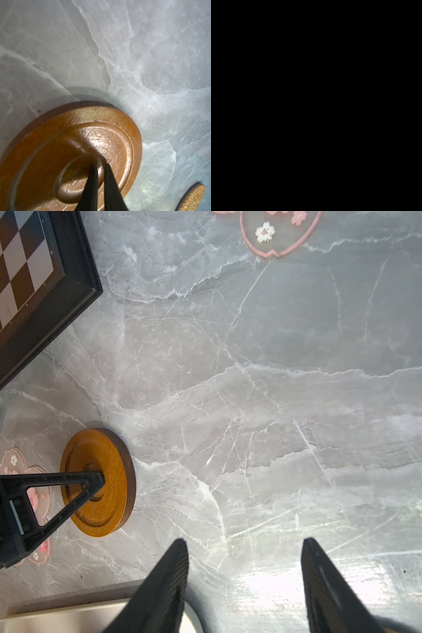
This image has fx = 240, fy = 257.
<question>From the tips of the fingers, how far is it to the pink flower coaster at column 15, row 461 in centimeters? Just the number.</question>
<answer>39.8</answer>
